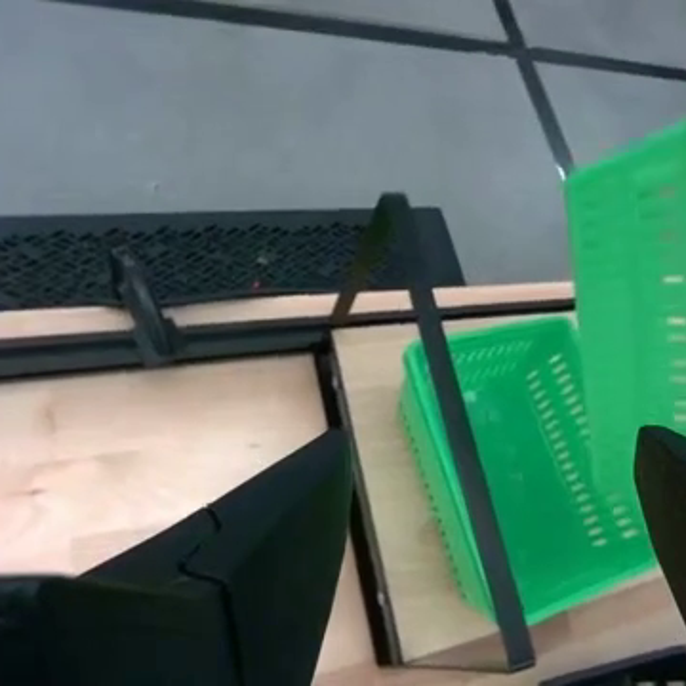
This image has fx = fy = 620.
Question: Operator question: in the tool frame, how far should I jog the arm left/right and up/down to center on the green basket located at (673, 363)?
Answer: Right by 8.5 cm, down by 3.4 cm

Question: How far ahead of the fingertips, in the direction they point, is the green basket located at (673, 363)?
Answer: About 13.5 cm

